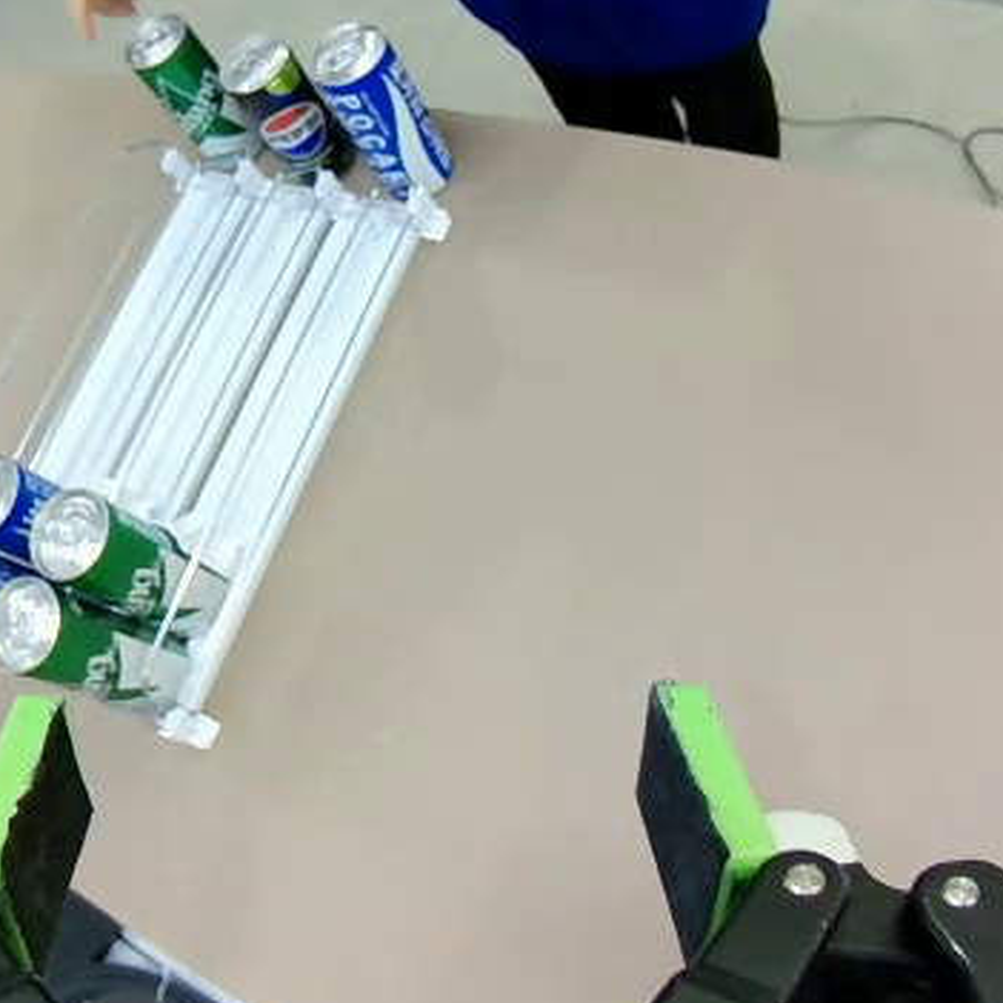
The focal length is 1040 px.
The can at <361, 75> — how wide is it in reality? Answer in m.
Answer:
0.05
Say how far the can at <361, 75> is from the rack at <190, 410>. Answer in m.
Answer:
0.25
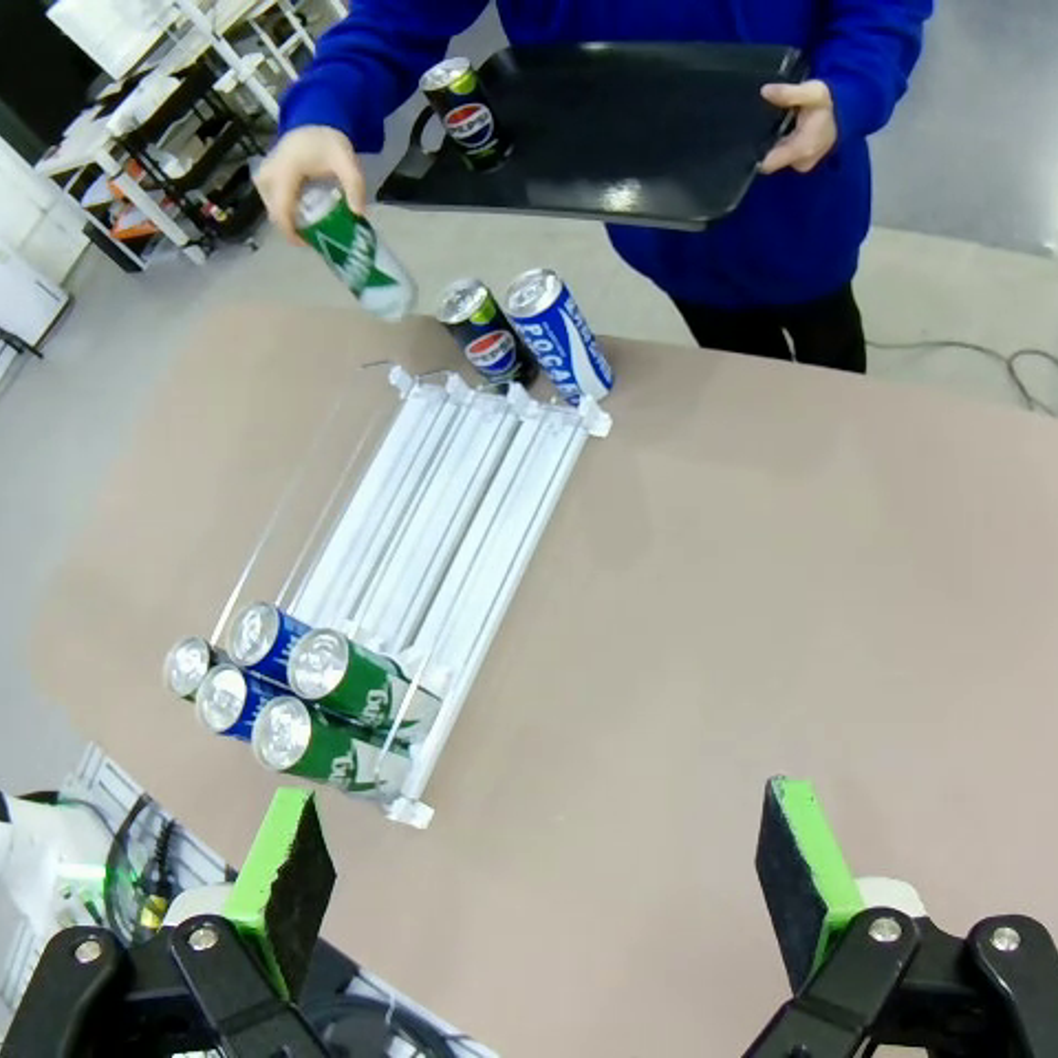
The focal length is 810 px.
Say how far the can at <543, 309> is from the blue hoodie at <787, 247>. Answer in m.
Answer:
0.40
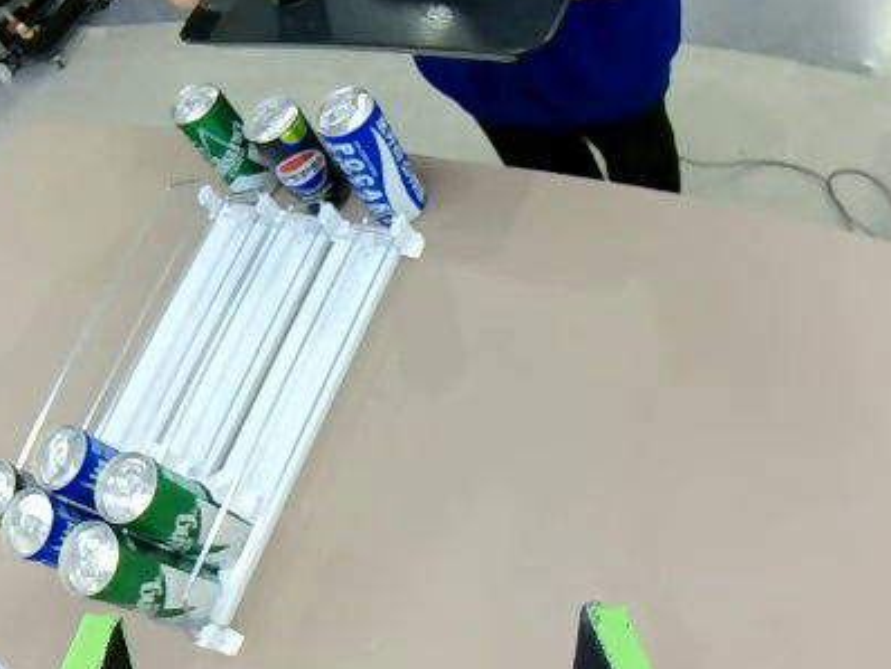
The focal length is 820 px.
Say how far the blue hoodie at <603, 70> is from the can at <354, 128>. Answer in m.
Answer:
0.41
